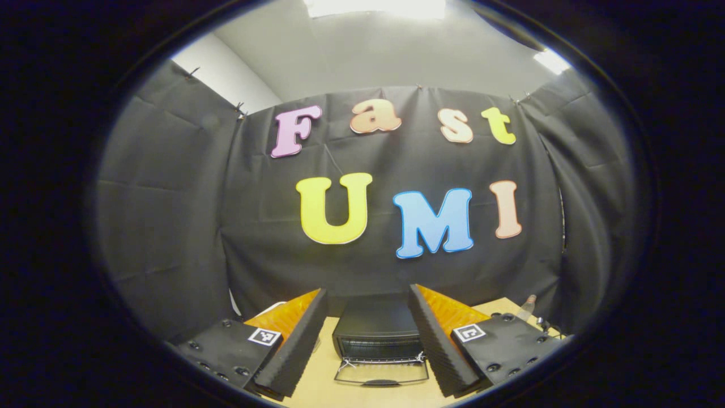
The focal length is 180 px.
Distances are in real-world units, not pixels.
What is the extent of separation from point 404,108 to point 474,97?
1.635 ft

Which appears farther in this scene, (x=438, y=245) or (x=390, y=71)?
(x=390, y=71)

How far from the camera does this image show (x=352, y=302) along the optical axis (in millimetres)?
604

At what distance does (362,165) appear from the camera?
80.5 centimetres

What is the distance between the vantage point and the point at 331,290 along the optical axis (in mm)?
747

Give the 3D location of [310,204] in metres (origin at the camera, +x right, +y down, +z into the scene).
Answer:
(-0.241, -0.013, 0.802)

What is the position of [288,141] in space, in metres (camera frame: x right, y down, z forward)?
(-0.405, -0.400, 0.870)

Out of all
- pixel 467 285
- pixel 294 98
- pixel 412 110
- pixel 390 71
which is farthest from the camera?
pixel 294 98

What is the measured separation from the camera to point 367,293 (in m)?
0.734

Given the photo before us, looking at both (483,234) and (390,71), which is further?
(390,71)

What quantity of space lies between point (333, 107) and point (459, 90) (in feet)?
2.564

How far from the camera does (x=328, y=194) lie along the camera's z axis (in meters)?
0.808

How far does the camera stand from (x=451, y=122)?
2.496 feet

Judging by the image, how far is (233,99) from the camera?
1153 millimetres

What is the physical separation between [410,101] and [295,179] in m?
0.772

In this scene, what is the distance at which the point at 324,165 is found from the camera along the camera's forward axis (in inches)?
32.72

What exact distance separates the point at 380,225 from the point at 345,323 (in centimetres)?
46.3

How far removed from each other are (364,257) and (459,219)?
0.459 meters

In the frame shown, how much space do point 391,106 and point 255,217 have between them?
0.962m

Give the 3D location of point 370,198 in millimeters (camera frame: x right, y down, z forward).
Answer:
(34, -43, 782)

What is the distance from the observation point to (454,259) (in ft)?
2.306

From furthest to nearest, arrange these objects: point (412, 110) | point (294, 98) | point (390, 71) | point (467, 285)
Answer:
1. point (294, 98)
2. point (390, 71)
3. point (412, 110)
4. point (467, 285)

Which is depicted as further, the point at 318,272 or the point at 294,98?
the point at 294,98
